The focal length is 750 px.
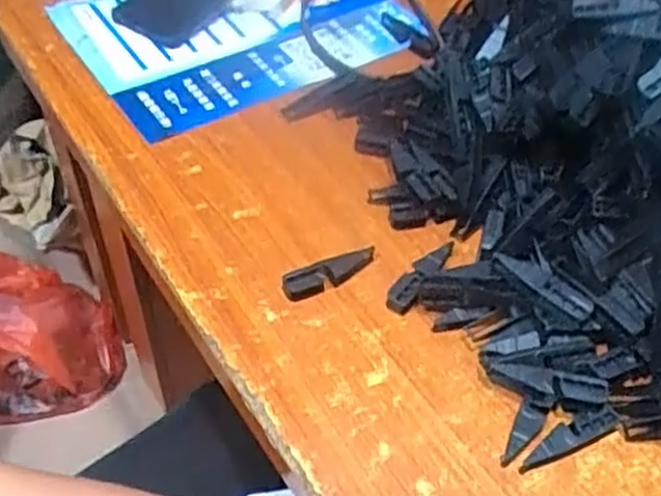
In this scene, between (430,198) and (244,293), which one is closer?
(244,293)

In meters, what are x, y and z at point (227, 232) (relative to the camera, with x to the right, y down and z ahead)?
(-0.070, -0.010, 0.516)

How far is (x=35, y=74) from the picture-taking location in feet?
2.03

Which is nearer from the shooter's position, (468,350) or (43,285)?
(468,350)

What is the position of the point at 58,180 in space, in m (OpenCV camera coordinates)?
(-0.378, -0.094, 1.050)

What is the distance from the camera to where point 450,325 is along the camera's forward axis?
1.534 ft

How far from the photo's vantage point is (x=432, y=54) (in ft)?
2.15

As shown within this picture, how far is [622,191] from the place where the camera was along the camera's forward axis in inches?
18.89

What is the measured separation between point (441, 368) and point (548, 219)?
12.2cm

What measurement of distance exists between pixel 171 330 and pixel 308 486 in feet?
2.63

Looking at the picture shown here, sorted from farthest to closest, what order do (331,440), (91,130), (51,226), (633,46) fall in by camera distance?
(51,226) > (91,130) > (633,46) > (331,440)

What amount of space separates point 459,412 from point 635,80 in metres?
0.24

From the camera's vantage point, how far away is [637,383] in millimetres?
435

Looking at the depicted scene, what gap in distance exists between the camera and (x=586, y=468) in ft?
1.35

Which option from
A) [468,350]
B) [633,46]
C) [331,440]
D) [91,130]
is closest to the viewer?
[331,440]

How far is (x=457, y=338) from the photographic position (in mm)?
464

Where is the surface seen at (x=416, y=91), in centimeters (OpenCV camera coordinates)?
(6.9, -12.5, 60.8)

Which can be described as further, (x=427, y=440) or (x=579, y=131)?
(x=579, y=131)

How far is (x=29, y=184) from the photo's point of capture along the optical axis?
3.611ft

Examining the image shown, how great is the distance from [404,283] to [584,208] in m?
0.12

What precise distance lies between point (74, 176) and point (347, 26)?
0.48 m

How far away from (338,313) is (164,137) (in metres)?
0.21

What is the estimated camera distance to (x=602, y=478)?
1.343 ft
